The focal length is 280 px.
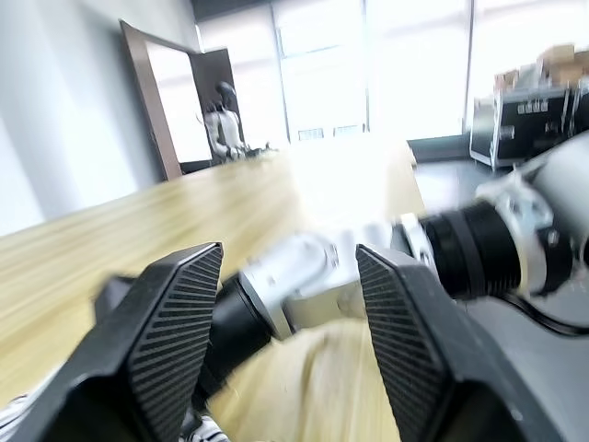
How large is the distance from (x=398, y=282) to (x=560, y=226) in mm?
169

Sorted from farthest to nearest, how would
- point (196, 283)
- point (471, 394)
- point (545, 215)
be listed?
point (545, 215) > point (196, 283) > point (471, 394)

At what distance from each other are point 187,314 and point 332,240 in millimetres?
129

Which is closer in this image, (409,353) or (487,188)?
(409,353)

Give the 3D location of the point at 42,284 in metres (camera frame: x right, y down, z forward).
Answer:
(-0.402, 0.074, 0.440)

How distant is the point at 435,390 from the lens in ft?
0.172

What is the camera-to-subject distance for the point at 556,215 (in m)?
0.170

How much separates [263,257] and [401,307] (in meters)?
0.139

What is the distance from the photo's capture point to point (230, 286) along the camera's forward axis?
7.29 inches

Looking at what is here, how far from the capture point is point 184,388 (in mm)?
71

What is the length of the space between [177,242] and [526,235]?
52.4cm

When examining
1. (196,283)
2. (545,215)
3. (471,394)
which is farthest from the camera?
(545,215)

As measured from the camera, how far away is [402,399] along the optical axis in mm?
66

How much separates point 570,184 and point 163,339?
0.749 feet

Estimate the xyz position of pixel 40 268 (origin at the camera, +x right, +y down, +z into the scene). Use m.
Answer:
(-0.459, 0.056, 0.499)

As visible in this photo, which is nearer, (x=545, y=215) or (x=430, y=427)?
(x=430, y=427)

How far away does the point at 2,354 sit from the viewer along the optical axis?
302mm

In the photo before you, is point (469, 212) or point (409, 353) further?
point (469, 212)

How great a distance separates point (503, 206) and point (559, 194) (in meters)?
0.031

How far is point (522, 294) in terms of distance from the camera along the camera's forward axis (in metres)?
0.182

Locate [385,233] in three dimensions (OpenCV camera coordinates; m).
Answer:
(0.060, -0.003, 0.188)

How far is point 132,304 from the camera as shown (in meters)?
0.061

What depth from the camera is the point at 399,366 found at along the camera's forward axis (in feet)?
0.217
